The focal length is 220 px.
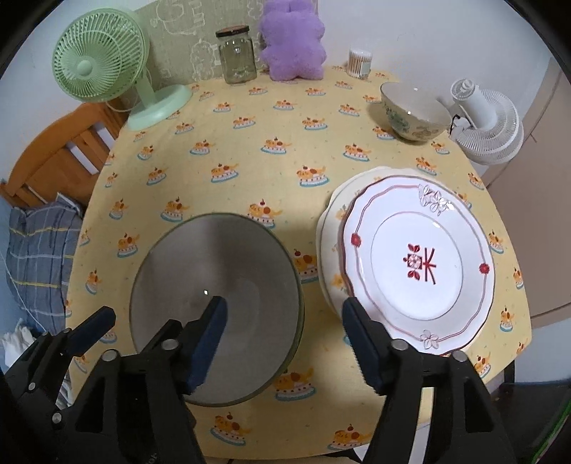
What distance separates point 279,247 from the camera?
0.422 feet

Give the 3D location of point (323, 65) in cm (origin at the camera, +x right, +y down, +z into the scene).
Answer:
(10.5, -46.9, 42.8)

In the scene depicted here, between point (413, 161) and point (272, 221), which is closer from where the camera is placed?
point (272, 221)

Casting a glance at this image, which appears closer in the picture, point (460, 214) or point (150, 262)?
point (150, 262)

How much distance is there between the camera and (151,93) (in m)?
0.339

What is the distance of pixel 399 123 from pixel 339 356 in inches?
12.37

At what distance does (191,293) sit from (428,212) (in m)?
0.245

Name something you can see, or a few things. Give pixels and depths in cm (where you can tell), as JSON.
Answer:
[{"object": "table", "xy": [250, 171], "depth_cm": 27.4}, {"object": "stacked plates", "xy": [418, 264], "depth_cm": 18.7}, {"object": "grey bowl", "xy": [249, 297]}]

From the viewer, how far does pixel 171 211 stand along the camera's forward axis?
0.257 m

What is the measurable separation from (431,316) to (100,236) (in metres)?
0.432

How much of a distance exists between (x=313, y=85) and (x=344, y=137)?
0.192m

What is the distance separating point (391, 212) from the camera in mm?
202

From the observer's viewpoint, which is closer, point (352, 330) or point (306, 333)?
point (352, 330)

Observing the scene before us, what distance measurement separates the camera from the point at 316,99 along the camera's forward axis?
13.61 inches

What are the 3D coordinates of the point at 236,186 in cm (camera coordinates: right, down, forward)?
(-5.9, -7.2, 26.5)

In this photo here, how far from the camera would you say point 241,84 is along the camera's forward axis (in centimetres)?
39.0

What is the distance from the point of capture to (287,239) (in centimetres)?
23.3

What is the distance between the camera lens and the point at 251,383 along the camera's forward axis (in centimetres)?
9.8
